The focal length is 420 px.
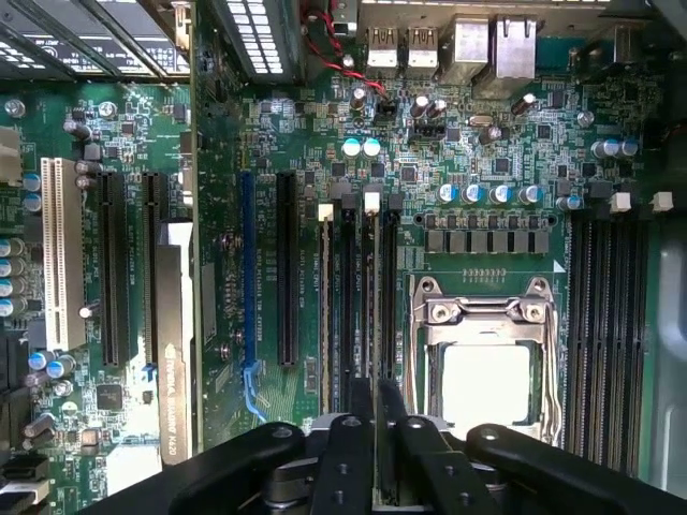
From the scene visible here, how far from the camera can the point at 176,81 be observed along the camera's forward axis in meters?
0.196

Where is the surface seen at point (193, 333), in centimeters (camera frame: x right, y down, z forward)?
(-4.7, 2.3, 13.4)

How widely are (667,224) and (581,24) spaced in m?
0.106

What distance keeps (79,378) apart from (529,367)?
21.9cm

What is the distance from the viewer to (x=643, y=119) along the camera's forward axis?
0.208 m

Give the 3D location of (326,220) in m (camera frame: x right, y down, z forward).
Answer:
(-0.007, -0.018, 0.181)

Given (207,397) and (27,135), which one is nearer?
(207,397)

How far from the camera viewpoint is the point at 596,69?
19.2 cm

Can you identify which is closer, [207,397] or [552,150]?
[207,397]

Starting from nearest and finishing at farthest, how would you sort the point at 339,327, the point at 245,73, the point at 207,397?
the point at 207,397 → the point at 245,73 → the point at 339,327

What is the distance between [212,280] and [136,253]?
7.7cm

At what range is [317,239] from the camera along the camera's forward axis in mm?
203

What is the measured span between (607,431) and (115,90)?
294 millimetres

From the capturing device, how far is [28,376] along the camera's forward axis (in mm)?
192

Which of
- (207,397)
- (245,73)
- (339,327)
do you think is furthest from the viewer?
(339,327)

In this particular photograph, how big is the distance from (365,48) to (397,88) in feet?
0.077

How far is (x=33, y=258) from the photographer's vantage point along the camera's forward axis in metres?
0.196

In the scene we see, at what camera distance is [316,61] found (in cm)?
19.1

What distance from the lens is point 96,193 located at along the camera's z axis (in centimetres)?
19.4

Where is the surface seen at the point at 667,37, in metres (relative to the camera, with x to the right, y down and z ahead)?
(0.145, -0.101, 0.187)

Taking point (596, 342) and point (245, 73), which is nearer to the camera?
point (245, 73)

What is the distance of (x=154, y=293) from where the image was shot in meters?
0.199

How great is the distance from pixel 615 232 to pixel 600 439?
0.105 m
